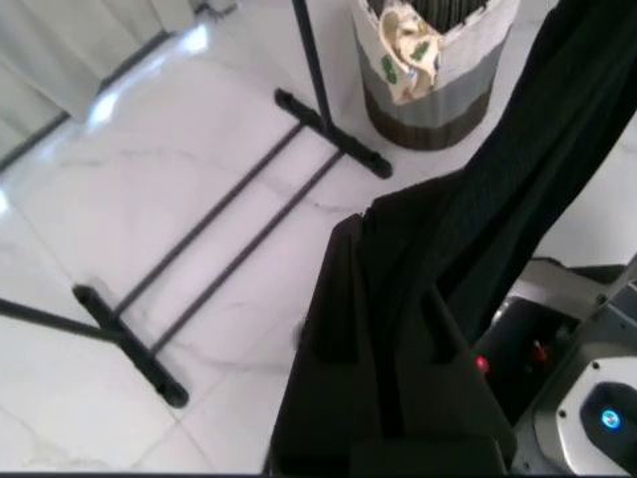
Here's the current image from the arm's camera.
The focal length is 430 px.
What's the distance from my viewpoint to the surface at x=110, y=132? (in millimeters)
1268
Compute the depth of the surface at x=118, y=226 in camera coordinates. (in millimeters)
1144
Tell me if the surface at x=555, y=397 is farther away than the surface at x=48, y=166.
No
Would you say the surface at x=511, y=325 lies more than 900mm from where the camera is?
No
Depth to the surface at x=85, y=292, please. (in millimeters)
1043
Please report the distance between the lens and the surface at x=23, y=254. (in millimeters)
1157
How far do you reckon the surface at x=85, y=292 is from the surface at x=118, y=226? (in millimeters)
194
